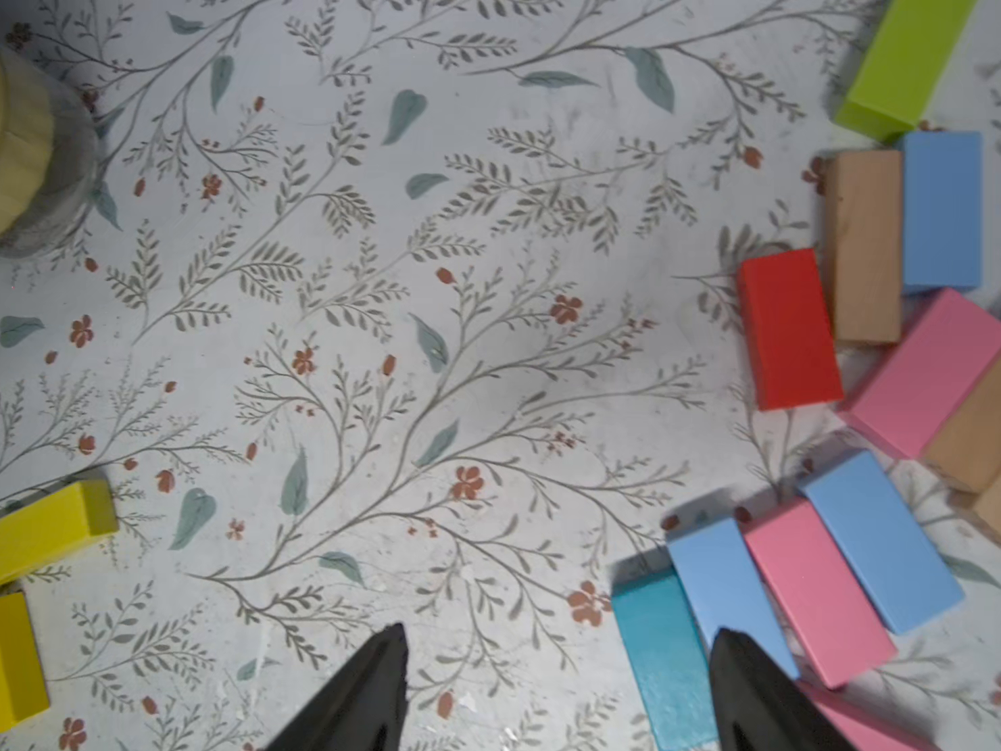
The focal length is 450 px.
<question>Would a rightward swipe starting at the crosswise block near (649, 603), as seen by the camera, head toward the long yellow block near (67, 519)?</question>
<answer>No</answer>
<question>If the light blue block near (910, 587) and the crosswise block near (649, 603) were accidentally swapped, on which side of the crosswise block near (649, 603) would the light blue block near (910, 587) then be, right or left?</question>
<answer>Left</answer>
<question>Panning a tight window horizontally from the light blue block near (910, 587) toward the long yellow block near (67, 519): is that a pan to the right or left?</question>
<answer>Left</answer>
